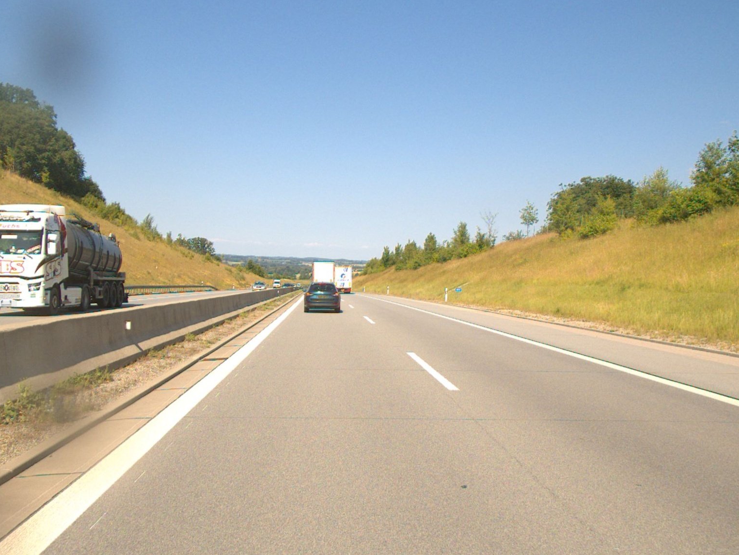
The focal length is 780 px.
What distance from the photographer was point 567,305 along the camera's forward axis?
3676cm

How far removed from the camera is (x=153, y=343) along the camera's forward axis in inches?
605

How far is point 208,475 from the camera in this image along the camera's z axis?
6174mm

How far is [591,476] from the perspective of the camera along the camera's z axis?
20.7ft

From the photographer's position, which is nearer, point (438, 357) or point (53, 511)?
point (53, 511)

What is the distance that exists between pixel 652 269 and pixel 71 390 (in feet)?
102

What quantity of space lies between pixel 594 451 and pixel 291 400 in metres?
4.18

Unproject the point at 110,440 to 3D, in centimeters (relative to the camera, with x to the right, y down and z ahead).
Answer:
(-252, 151, 754)

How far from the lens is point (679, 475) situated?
6399 millimetres

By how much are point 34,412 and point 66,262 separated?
22.7 meters

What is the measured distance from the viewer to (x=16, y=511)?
17.1 ft

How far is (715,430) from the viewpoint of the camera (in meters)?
8.39

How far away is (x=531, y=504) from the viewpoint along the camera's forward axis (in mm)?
5569

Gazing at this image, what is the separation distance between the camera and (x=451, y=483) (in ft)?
19.8

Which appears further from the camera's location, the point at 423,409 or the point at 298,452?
the point at 423,409

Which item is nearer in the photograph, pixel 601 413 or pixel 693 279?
pixel 601 413

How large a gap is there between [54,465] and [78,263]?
26.0 m

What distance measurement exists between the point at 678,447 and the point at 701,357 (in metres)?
10.5

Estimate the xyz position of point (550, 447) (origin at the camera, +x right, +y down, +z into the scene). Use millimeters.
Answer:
(1715, 1532, 7474)

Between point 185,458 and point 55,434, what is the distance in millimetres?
1670

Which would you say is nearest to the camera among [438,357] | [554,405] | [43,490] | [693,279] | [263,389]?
[43,490]

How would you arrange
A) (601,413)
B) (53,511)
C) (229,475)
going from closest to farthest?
1. (53,511)
2. (229,475)
3. (601,413)

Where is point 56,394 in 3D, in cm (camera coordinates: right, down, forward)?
(-369, 132, 913)
